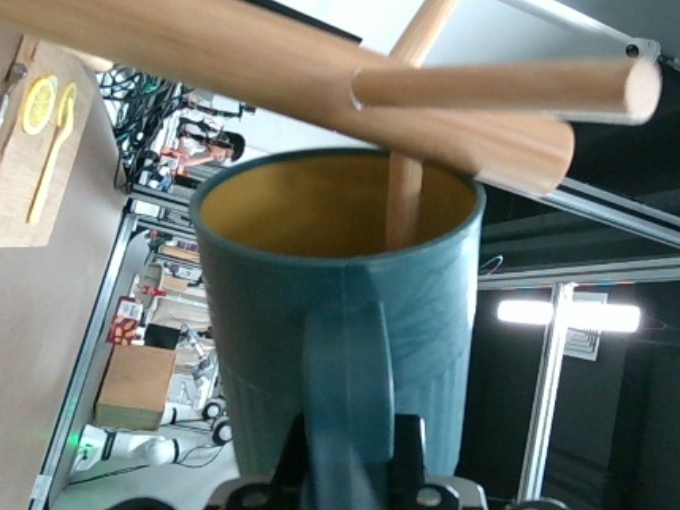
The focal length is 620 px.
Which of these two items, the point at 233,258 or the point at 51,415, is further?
the point at 51,415

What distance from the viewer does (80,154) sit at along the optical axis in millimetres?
1052

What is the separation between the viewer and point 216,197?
0.543 feet

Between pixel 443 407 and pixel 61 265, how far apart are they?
1.167m

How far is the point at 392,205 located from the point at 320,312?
0.204ft

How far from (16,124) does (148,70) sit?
0.527 meters

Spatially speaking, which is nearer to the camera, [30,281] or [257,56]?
[257,56]

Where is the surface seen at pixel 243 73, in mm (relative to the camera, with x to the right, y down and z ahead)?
(-24, -46, 156)

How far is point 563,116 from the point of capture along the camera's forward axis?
13.0 cm

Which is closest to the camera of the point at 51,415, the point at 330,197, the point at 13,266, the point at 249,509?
the point at 249,509

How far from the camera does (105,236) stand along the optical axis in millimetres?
1716

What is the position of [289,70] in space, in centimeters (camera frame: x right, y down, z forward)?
(-1.3, -4.7, 15.6)

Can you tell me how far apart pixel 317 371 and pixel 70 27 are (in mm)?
103

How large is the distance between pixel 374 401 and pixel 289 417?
1.41 inches

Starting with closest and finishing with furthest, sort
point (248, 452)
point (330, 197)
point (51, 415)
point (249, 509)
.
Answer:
point (249, 509) → point (248, 452) → point (330, 197) → point (51, 415)

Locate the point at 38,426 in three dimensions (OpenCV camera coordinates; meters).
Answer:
(-0.736, 0.420, 1.602)

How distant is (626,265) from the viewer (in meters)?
1.436

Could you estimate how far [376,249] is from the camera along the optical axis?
0.668 feet

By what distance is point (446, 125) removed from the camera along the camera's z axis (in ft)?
0.537

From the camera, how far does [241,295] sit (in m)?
0.142

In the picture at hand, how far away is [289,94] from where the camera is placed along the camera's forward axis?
0.522ft

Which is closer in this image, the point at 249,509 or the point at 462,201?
the point at 249,509

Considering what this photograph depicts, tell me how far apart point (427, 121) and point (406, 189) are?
0.025m
